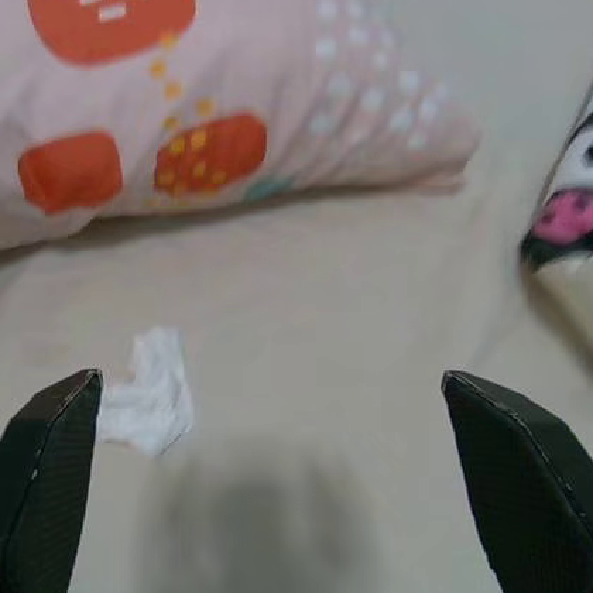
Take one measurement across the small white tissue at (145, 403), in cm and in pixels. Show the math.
True size ≈ 7.4 cm
Edge pixels: (145, 333), (145, 452)
Apparent size = 452 - 333 = 119 px
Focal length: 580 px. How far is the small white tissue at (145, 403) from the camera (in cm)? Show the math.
Distance = focal length · true size / apparent size = 580 · 7.4 / 119 = 36.1 cm
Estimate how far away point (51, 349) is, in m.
0.369
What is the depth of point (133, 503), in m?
0.319
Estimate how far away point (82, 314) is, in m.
0.382
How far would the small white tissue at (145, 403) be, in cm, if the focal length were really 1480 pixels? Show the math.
Distance = focal length · true size / apparent size = 1480 · 7.4 / 119 = 92.0 cm
